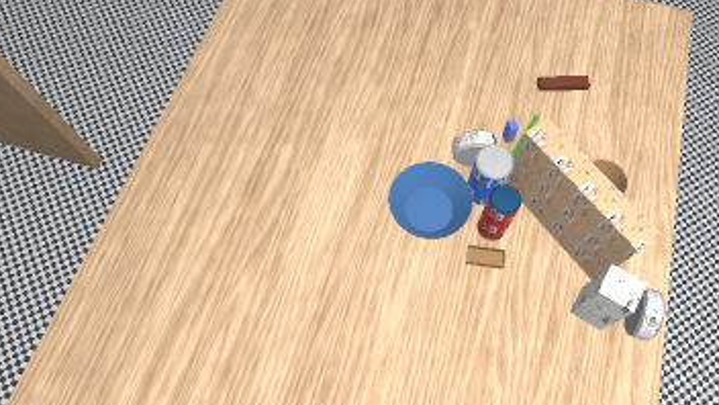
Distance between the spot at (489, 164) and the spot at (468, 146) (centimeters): 8
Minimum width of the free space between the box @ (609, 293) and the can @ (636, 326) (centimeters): 2
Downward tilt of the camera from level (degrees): 66
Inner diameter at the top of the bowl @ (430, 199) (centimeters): 15
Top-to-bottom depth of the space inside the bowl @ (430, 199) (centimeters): 4
